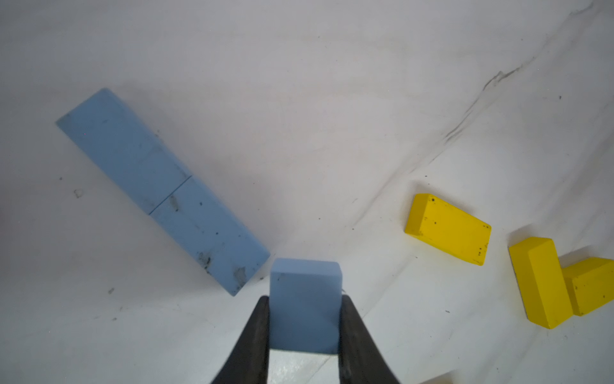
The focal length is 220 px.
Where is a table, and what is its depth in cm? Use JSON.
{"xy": [299, 83], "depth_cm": 15.0}
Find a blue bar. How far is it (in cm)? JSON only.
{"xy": [159, 189], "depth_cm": 11.2}
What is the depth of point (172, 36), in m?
0.13
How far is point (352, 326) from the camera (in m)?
0.07
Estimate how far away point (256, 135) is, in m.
0.14
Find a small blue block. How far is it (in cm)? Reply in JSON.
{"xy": [305, 299], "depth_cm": 8.0}
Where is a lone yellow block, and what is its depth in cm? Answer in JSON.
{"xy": [449, 229], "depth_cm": 15.2}
